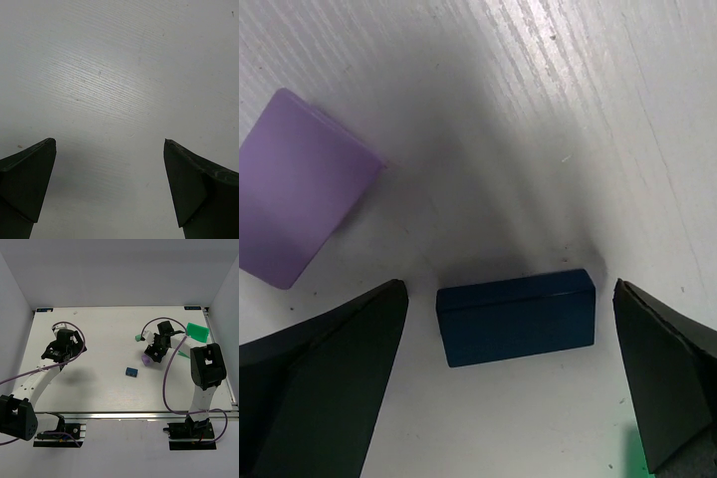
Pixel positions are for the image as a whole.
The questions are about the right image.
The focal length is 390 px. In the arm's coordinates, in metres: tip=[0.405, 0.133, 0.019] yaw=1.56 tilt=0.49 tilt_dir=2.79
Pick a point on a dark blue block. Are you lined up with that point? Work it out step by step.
Dark blue block: pixel (516, 317)
Spot straight below the gripper: (509, 288)
Error right in the picture: about 0.002 m
Error up in the picture: about -0.007 m
Picture right, in the arm's axes = (cos(yaw), sin(yaw)) = (cos(1.56), sin(1.56)) = (0.011, 1.000)
Picture up, in the arm's axes = (-sin(yaw), cos(yaw)) = (-1.000, 0.011)
Move = error right * picture right + error up * picture up = 0.002 * (0.011, 1.000) + (-0.007) * (-1.000, 0.011) = (0.007, 0.002) m
New position = tip + move = (0.405, 0.133) + (0.007, 0.002) = (0.412, 0.135) m
Distance to move = sqrt(0.007^2 + 0.002^2) = 0.007 m
Lined up (within 0.02 m)? 0.007 < 0.02, so yes
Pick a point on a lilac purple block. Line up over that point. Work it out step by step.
Lilac purple block: pixel (291, 189)
Spot straight below the gripper: (509, 288)
Error right in the picture: about -0.061 m
Error up in the picture: about 0.047 m
Picture right, in the arm's axes = (cos(yaw), sin(yaw)) = (cos(1.56), sin(1.56)) = (0.011, 1.000)
Picture up, in the arm's axes = (-sin(yaw), cos(yaw)) = (-1.000, 0.011)
Move = error right * picture right + error up * picture up = -0.061 * (0.011, 1.000) + 0.047 * (-1.000, 0.011) = (-0.048, -0.060) m
New position = tip + move = (0.405, 0.133) + (-0.048, -0.060) = (0.357, 0.073) m
Distance to move = sqrt((-0.048)^2 + (-0.060)^2) = 0.077 m
Lined up before moving (within 0.02 m)? 0.077 >= 0.02, so no
